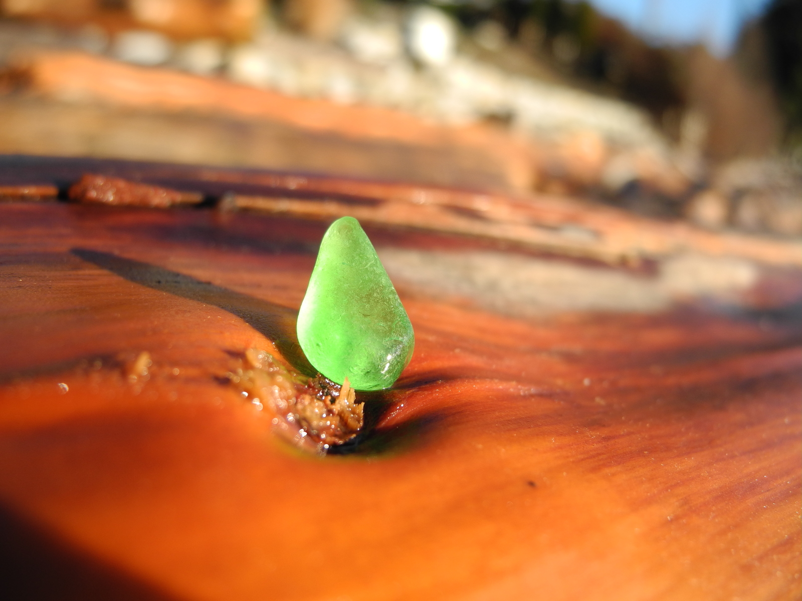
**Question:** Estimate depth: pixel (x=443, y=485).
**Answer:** About 6.2 centimetres

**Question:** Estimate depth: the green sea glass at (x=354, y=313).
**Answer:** About 7.3 centimetres

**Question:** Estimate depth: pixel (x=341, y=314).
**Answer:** About 7.3 centimetres

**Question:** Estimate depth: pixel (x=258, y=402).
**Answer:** About 6.4 centimetres

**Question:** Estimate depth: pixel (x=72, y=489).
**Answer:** About 5.3 centimetres

